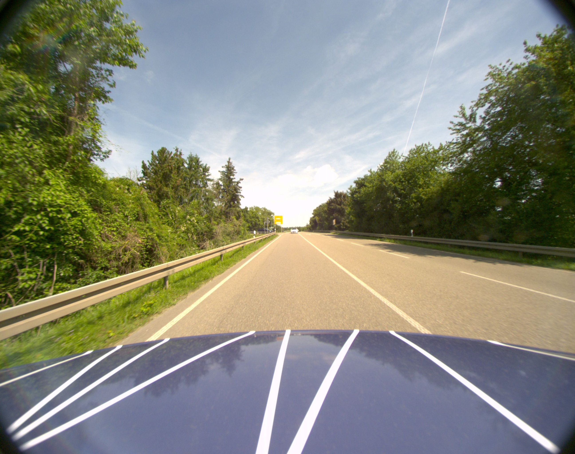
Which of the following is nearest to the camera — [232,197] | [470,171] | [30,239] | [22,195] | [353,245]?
[22,195]

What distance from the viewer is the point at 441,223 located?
694 inches

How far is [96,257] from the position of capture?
7.52 m

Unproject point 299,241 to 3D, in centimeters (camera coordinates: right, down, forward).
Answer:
(127, 135, 2321)

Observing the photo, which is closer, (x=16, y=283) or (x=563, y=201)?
(x=16, y=283)

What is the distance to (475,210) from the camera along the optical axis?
13.4 meters

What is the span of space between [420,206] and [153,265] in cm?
2177

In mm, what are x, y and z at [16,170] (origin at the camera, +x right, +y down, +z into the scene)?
(-5867, -1266, 4352)

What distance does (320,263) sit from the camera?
364 inches

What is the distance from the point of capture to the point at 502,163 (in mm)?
10184

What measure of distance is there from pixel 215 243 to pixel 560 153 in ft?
83.1

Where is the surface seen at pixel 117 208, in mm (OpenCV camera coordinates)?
(-7280, -891, 8593)

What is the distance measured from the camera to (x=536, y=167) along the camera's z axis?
10.6 meters

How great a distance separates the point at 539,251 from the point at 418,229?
12.4m

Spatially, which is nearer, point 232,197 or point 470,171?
point 470,171

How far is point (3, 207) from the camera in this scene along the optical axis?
12.4ft

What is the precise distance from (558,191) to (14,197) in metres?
19.2

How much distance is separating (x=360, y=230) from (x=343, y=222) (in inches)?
635

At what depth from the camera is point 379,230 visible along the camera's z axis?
27.5 meters

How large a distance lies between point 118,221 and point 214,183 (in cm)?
2116

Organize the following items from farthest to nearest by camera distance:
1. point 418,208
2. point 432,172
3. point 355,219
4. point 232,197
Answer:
point 355,219, point 232,197, point 432,172, point 418,208

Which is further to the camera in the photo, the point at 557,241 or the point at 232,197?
the point at 232,197

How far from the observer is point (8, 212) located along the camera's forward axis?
4317 mm
